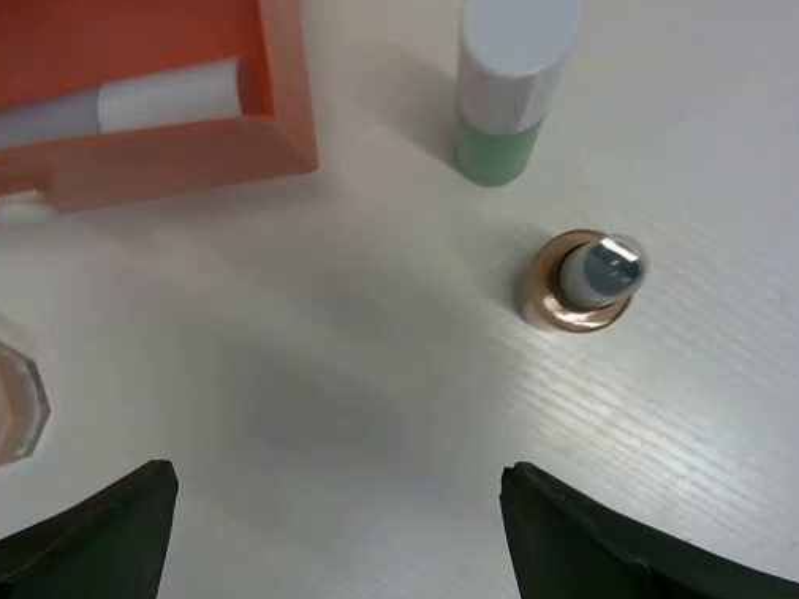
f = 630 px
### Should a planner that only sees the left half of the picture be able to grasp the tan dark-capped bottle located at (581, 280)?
no

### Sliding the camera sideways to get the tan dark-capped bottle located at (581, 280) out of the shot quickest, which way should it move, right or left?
left

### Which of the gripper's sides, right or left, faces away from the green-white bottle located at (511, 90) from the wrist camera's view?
left

